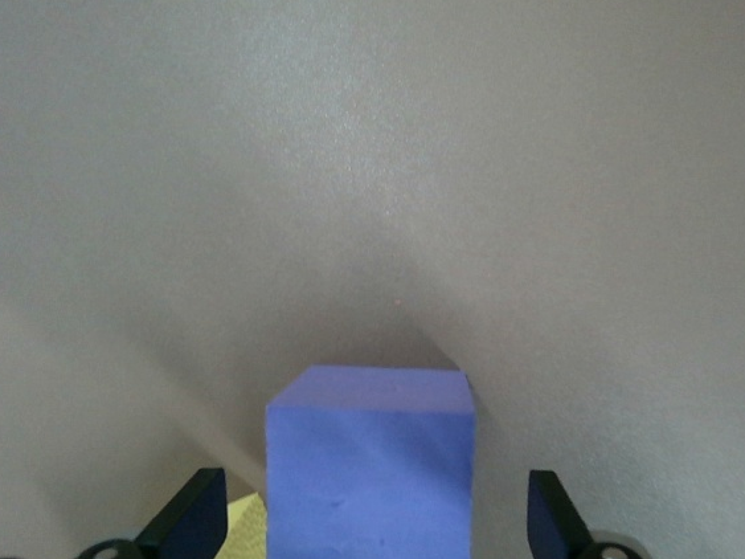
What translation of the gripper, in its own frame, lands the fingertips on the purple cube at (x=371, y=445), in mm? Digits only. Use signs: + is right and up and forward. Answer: (0, 25, -18)
